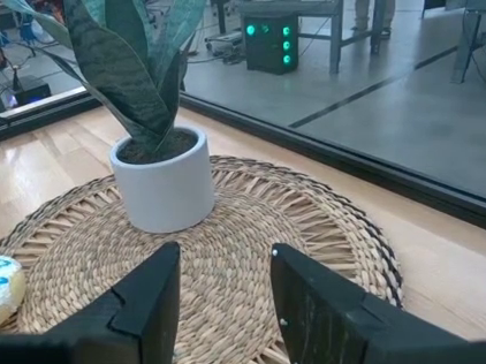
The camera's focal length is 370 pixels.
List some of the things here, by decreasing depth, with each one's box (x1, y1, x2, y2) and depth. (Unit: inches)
- black computer tower: [242, 14, 299, 75]; 111.9 in
- white plant pot: [111, 126, 214, 233]; 13.6 in
- green snake plant: [2, 0, 205, 164]; 10.8 in

